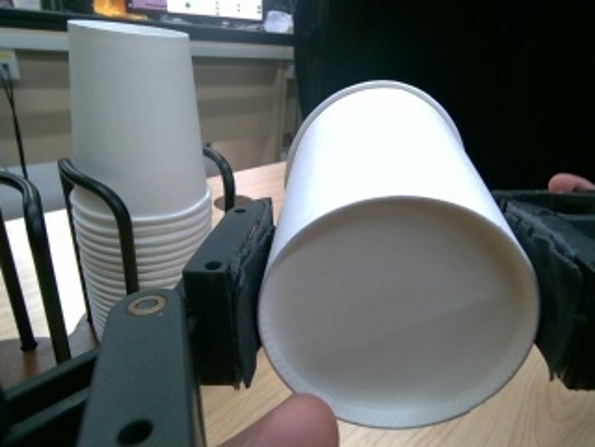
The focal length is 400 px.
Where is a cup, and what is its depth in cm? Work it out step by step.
Position in the image: (396, 270)
Opposite edges: (258, 331), (493, 202)
Apparent size = √((493 − 258)² + (331 − 202)²) = 268 px
Real size ≈ 5.5 cm
Distance from the camera = focal length × real size ÷ apparent size = 400 × 5.5 ÷ 268 = 8.2 cm
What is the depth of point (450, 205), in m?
0.074
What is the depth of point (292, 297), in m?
0.082
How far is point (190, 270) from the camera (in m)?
0.072
